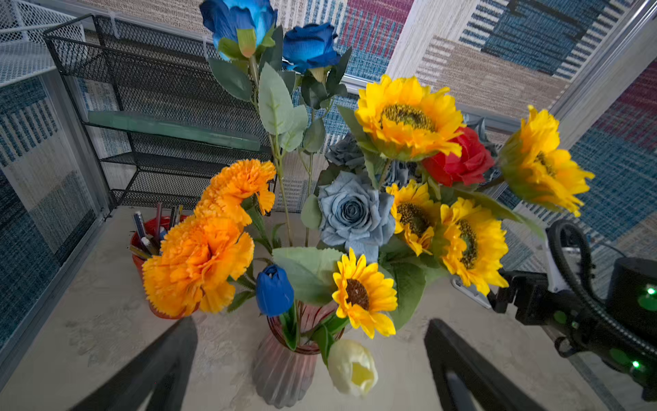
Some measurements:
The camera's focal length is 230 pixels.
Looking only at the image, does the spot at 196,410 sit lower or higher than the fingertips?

Lower.

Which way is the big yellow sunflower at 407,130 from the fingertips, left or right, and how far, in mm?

Right 66 mm.

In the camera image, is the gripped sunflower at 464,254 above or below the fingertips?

Above.

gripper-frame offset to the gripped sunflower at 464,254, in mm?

Right 149 mm, down 64 mm, forward 122 mm.

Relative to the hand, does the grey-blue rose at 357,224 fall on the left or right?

Right.

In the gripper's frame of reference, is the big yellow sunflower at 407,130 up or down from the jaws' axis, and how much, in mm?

Up 54 mm.

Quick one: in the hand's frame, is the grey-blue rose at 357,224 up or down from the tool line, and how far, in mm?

Down 43 mm.

